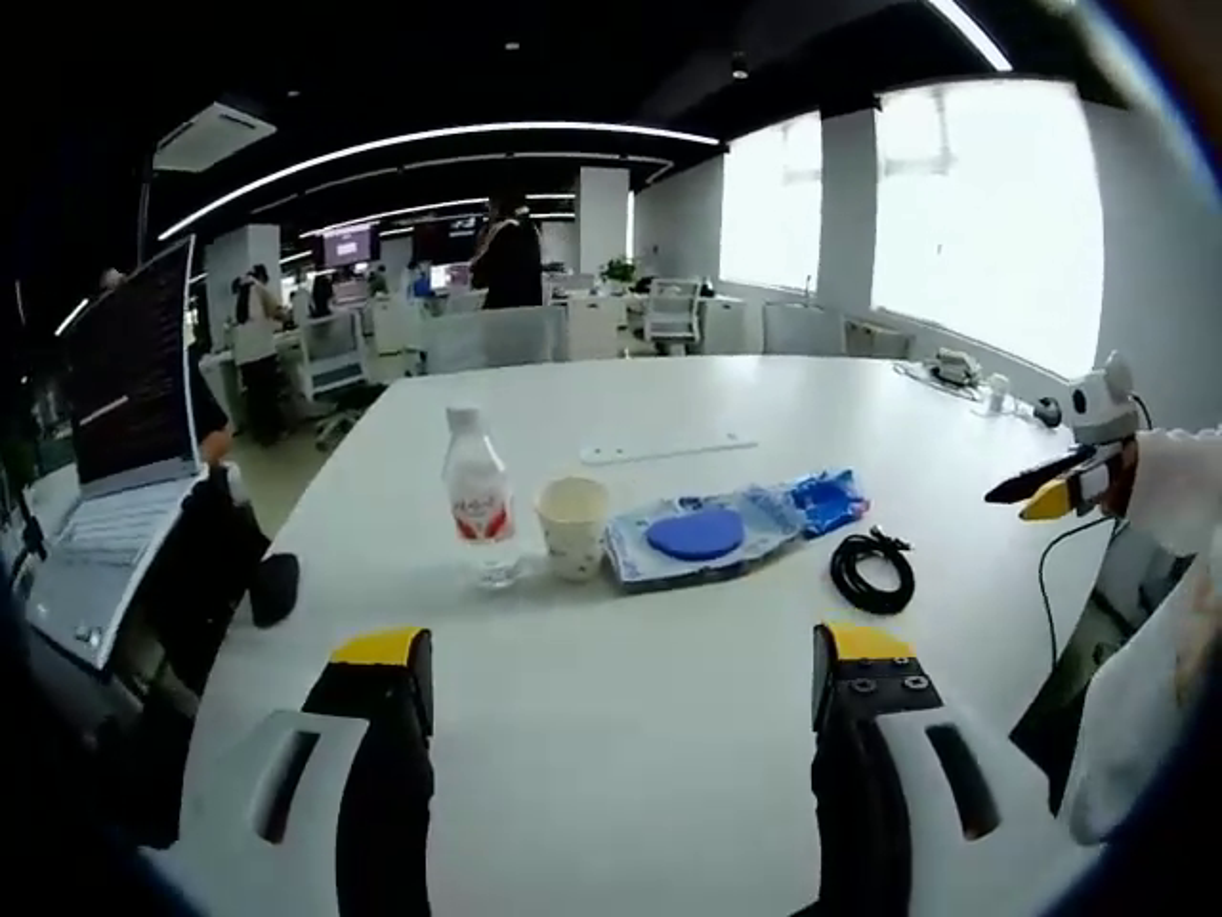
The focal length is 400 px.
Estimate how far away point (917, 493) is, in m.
0.507
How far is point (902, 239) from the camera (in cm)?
198.8
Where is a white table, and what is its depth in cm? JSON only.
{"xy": [631, 765], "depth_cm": 20.9}
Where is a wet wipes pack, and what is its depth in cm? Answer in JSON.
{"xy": [697, 535], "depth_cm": 41.9}
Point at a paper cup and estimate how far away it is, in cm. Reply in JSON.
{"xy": [571, 528], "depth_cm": 33.6}
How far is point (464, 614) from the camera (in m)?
0.327
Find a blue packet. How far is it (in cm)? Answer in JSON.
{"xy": [827, 501], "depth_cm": 47.6}
